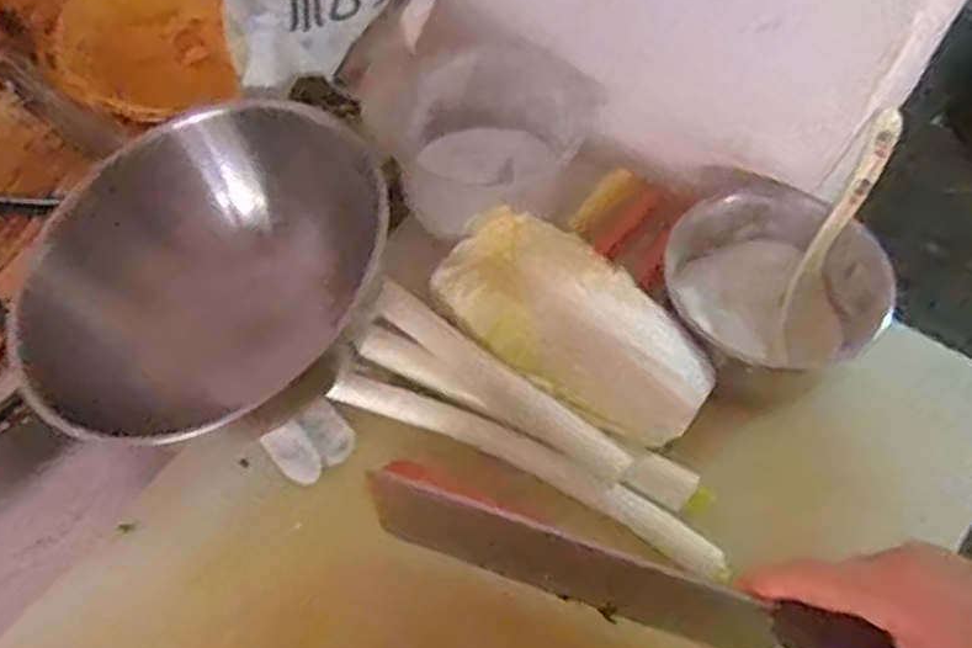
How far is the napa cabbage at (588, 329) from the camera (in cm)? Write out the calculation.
Edges: (459, 242), (695, 417)
Actual span ≈ 18.6 cm
Apparent span = √((695 - 459)² + (417 - 242)²) = 294 px
Focal length ≈ 870 px
Distance = focal length · actual span / apparent span = 870 · 18.6 / 294 = 55.0 cm
